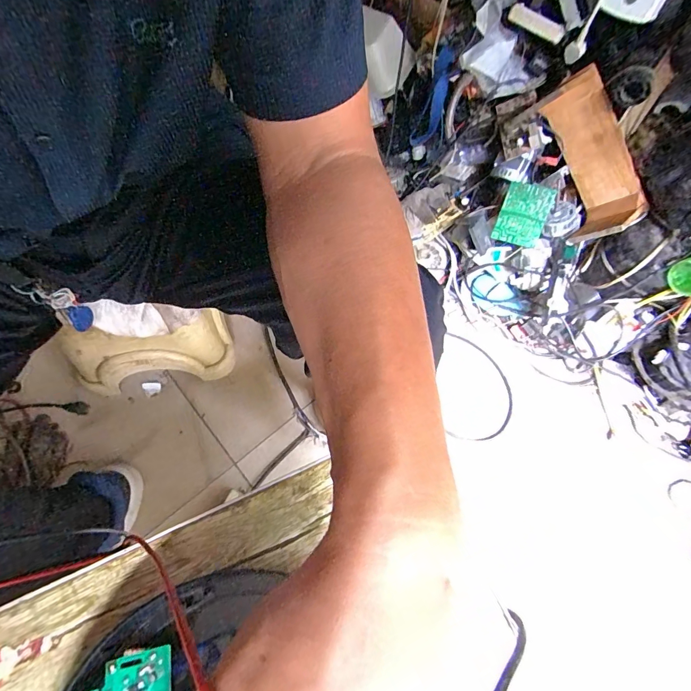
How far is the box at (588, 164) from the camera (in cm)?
78.2
